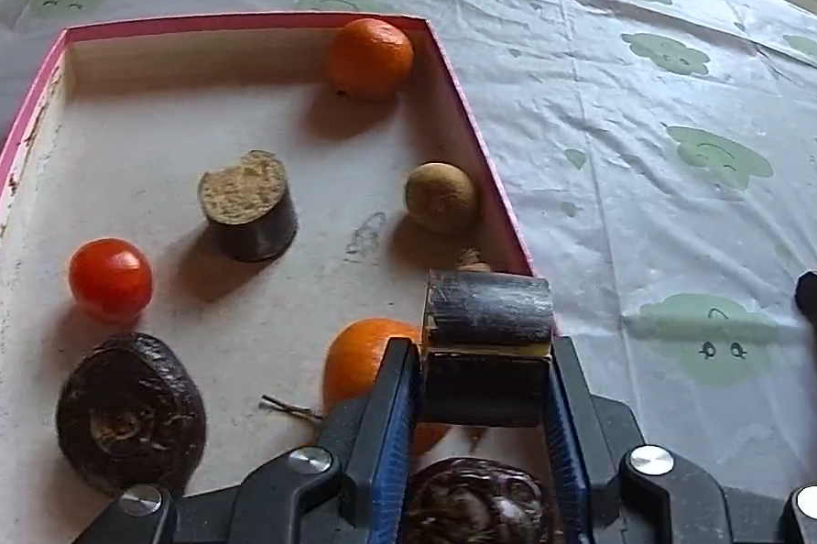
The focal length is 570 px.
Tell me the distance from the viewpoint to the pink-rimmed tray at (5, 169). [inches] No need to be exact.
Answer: Around 6in.
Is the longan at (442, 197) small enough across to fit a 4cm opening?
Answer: yes
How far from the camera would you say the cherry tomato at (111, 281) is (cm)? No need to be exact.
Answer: The cherry tomato at (111, 281) sits about 15cm away.
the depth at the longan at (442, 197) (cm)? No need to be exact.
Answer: The longan at (442, 197) sits about 20cm away.
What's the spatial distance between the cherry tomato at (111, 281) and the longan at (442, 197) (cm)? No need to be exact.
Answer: Looks like 12cm.
